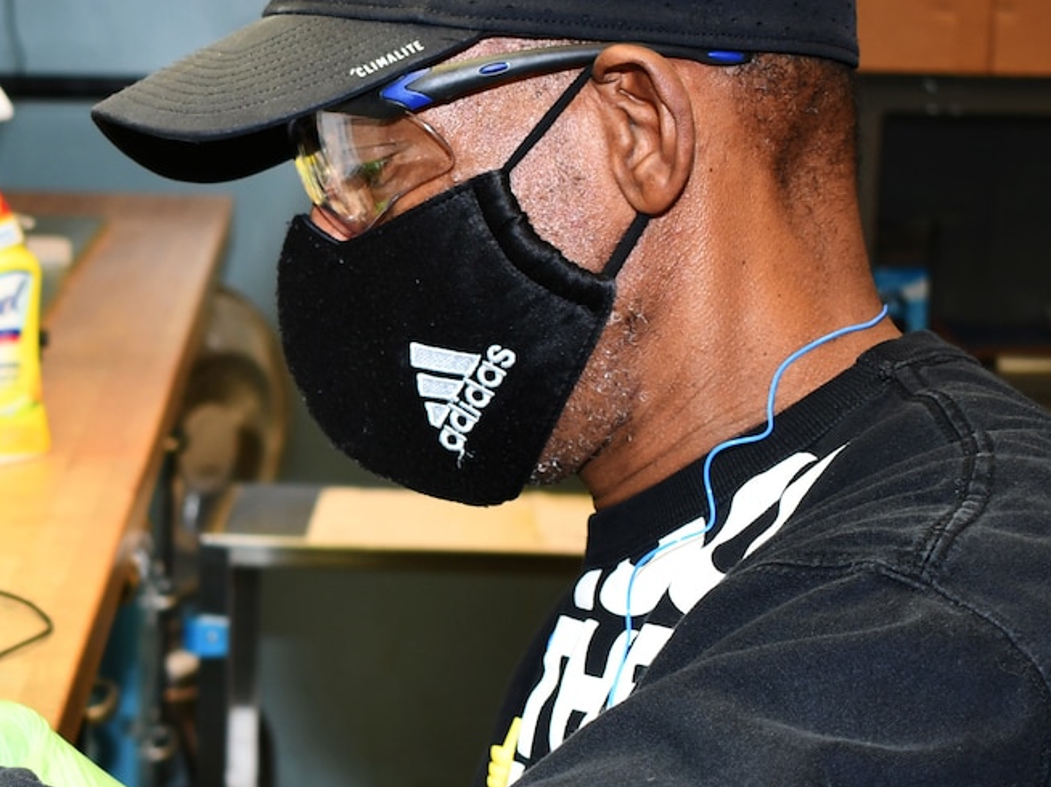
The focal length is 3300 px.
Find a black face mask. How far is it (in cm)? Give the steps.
Position in the image: (445, 333)
Endpoints: (320, 428), (642, 217)
Apparent size = √((642 - 320)² + (428 - 217)²) = 385 px
True size ≈ 13.0 cm
Depth = focal length · true size / apparent size = 3300 · 13.0 / 385 = 111.4 cm
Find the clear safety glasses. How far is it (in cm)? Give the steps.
Position in the image: (400, 142)
Endpoints: (306, 182), (738, 52)
Apparent size = √((738 - 306)² + (182 - 52)²) = 451 px
True size ≈ 15.0 cm
Depth = focal length · true size / apparent size = 3300 · 15.0 / 451 = 109.8 cm
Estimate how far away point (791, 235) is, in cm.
107.3
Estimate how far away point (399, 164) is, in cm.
109.1
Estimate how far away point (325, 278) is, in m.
1.142
